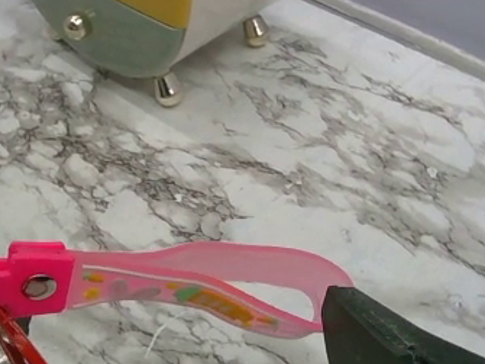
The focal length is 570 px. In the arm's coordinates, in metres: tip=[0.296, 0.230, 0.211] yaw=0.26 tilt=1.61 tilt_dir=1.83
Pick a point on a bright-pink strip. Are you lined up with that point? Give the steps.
Bright-pink strip: at (184, 283)
Spot straight below the gripper: (175, 297)
Offset right in the picture ~ 0.002 m
Offset up in the picture ~ -0.003 m
Picture right, in the arm's axes = (cos(yaw), sin(yaw)) = (cos(0.26), sin(0.26)) = (0.966, 0.257)
Picture up, in the arm's axes = (-sin(yaw), cos(yaw)) = (-0.257, 0.966)
Move = offset right * picture right + offset up * picture up = 0.002 * (0.966, 0.257) + (-0.003) * (-0.257, 0.966) = (0.003, -0.002) m
New position = tip + move = (0.296, 0.230) + (0.003, -0.002) = (0.299, 0.228) m
Length of the move = sqrt(0.003**2 + (-0.002)**2) = 0.004 m
Lined up (within 0.02 m)? 0.004 < 0.02, so yes
